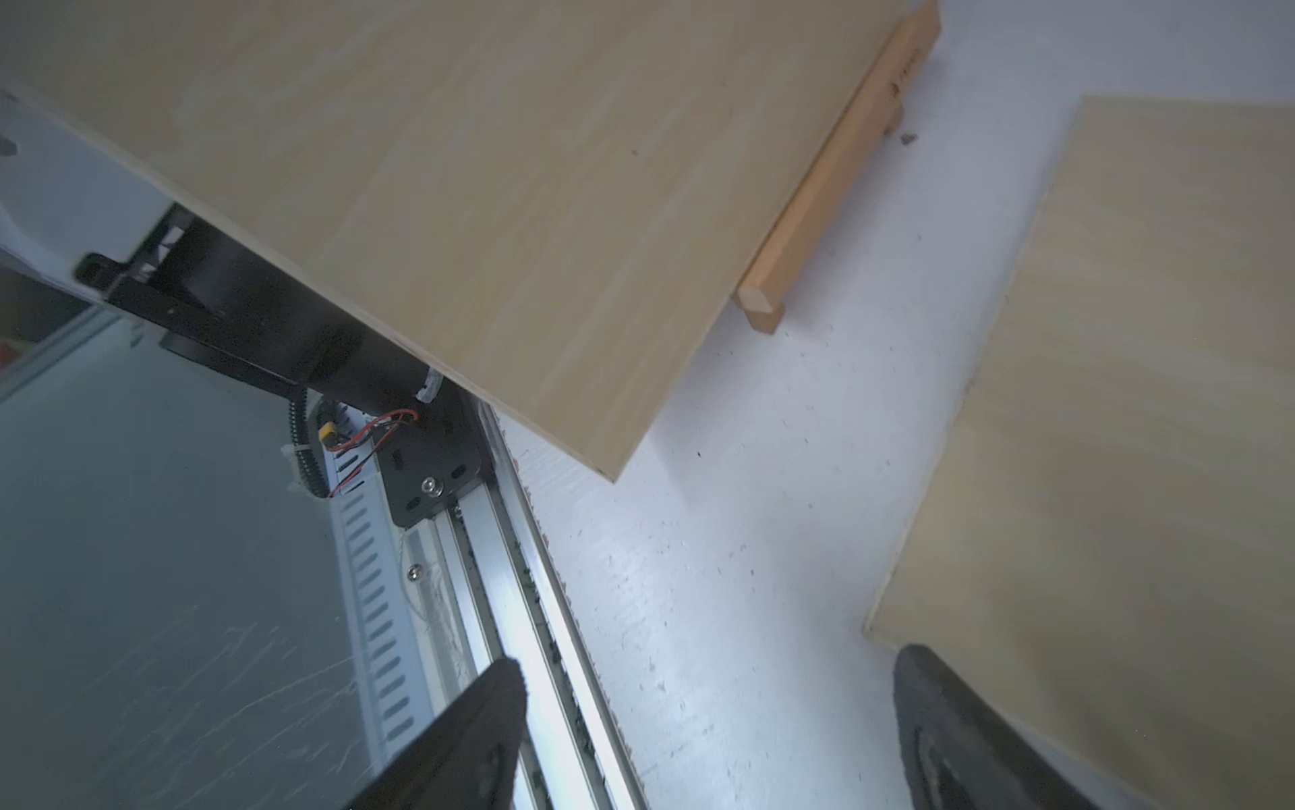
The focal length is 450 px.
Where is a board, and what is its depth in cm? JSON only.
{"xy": [1095, 572], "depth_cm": 19.8}
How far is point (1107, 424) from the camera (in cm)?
21.5
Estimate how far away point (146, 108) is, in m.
0.107
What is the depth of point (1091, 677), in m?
0.186
